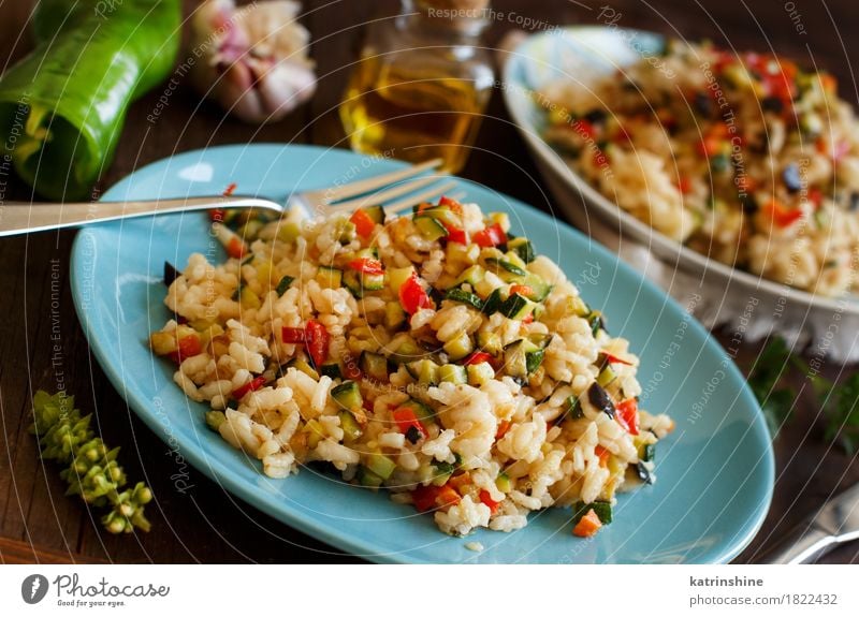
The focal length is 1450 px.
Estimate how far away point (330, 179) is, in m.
0.597
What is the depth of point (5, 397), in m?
0.486
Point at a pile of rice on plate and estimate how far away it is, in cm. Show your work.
Location: (412, 365)
Edge pixels: (168, 292), (666, 434)
Apparent span = √((666 - 168)² + (434 - 292)²) = 518 px
Real span ≈ 17.5 cm
Distance = focal length × real span / apparent span = 1450 × 17.5 / 518 = 49.0 cm
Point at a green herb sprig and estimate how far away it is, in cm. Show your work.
Location: (88, 463)
Edge pixels: (35, 393), (143, 530)
Apparent span = √((143 - 35)² + (530 - 393)²) = 174 px
Real span ≈ 5.6 cm
Distance = focal length × real span / apparent span = 1450 × 5.6 / 174 = 46.7 cm
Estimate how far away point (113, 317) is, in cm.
48.3
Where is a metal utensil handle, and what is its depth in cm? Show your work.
Location: (801, 545)
Edge pixels: (757, 561), (833, 535)
Apparent span = √((833 - 757)² + (561 - 535)²) = 80 px
Real span ≈ 3.0 cm
Distance = focal length × real span / apparent span = 1450 × 3.0 / 80 = 54.4 cm
